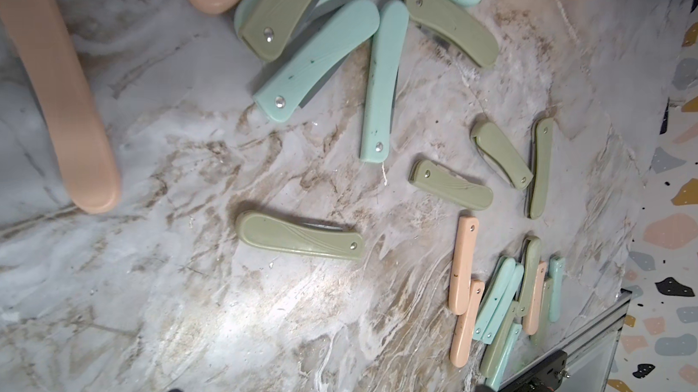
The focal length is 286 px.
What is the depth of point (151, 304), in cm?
17.8
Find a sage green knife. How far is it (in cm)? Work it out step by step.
Position in the image: (299, 236)
Endpoints: (235, 225), (364, 246)
Apparent size = √((364 - 235)² + (246 - 225)²) = 131 px
Physical size ≈ 9.8 cm
Depth = focal length × physical size / apparent size = 286 × 9.8 / 131 = 21.4 cm
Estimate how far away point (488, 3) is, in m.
0.228
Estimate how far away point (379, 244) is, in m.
0.243
